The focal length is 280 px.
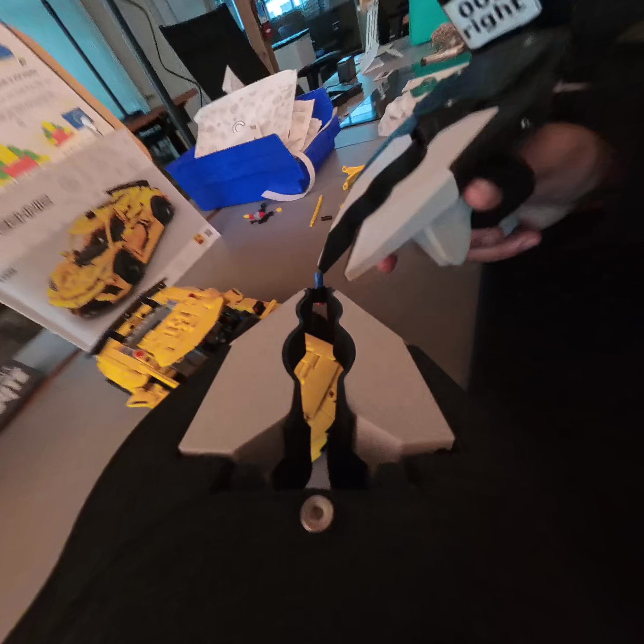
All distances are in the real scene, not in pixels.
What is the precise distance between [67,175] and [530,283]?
514 mm

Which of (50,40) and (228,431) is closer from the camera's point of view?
(228,431)

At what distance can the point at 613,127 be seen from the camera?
0.151 metres

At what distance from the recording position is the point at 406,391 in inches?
3.11

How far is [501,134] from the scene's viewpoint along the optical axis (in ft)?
0.385

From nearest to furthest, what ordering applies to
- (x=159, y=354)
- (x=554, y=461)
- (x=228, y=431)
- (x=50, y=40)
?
(x=228, y=431) < (x=554, y=461) < (x=159, y=354) < (x=50, y=40)

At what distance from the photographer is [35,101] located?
0.371 metres

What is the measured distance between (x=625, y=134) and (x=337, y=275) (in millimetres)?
227

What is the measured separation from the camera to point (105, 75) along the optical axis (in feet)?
11.127

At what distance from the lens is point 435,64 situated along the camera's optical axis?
76.9 centimetres

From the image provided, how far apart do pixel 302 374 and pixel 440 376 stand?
0.388ft

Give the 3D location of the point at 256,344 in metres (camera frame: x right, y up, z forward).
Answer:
(-0.022, -0.008, 0.096)

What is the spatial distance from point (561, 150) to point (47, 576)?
0.437 metres

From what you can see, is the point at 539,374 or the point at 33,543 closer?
the point at 539,374

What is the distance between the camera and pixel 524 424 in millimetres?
148

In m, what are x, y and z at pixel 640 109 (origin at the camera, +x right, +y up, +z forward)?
(0.168, 0.112, 0.146)

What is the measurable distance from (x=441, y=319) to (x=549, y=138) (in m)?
0.129

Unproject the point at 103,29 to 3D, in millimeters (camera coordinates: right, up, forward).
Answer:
(-2572, 3443, 3266)

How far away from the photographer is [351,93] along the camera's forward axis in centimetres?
82.8

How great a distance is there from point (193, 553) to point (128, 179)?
0.503m

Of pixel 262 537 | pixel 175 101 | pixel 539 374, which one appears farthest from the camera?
pixel 175 101

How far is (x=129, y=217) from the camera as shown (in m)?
0.400

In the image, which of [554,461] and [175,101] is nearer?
[554,461]
